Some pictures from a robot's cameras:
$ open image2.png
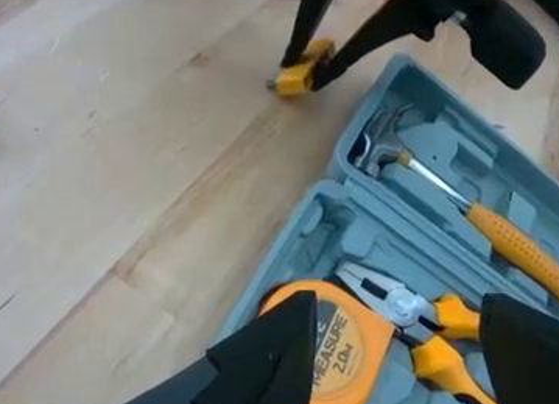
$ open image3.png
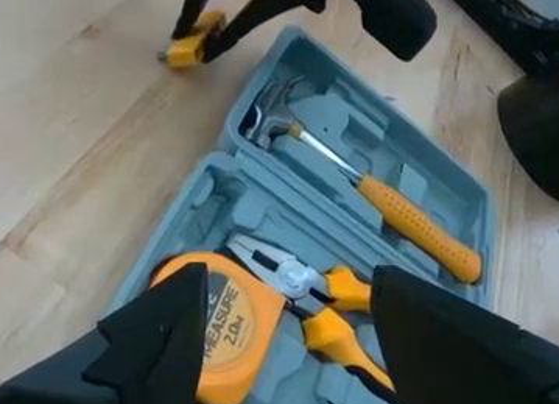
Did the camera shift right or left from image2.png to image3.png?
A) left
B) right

B

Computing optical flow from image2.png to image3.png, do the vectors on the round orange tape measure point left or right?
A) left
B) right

A

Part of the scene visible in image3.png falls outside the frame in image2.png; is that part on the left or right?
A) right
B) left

A

